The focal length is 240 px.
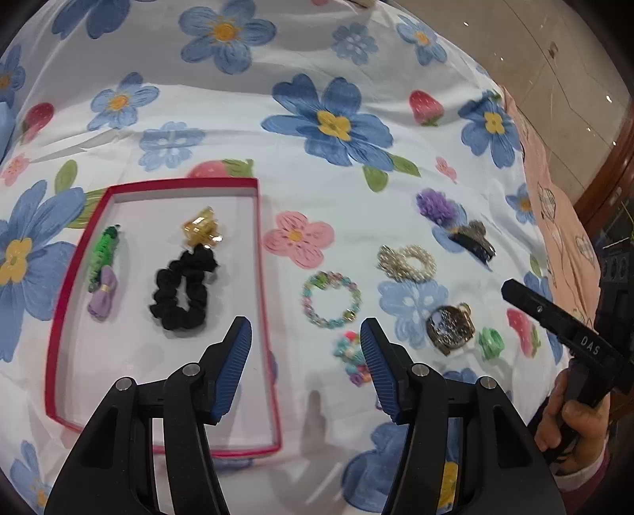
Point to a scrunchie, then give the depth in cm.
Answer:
(180, 293), 20.0 cm

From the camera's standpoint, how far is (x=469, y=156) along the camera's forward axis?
526 mm

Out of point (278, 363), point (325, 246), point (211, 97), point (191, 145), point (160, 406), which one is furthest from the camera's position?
point (211, 97)

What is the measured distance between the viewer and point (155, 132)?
0.300 meters

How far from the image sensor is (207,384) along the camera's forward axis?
0.228 feet

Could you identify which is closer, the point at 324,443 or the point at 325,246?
the point at 324,443

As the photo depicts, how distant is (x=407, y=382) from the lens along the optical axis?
6.7 centimetres

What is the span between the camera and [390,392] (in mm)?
67

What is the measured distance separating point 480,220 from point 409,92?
14.09 inches

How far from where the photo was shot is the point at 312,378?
0.193 metres

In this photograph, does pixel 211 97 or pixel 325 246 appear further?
pixel 211 97

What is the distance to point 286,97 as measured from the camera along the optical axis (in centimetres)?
41.0

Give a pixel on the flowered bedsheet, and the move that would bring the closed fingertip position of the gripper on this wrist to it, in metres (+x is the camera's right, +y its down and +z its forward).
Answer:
(357,71), offset (0.114, -0.453, 0.284)

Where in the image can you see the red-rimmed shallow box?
[257,277]

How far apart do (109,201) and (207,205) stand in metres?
0.146

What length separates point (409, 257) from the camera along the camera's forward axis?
0.302 meters

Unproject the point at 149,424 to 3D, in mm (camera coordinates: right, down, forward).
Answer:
(-54, 57, 57)

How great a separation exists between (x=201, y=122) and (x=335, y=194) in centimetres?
26.0

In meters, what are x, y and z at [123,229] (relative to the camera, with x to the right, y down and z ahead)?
(-0.221, -0.038, 0.235)

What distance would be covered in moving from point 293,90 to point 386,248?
0.365 meters
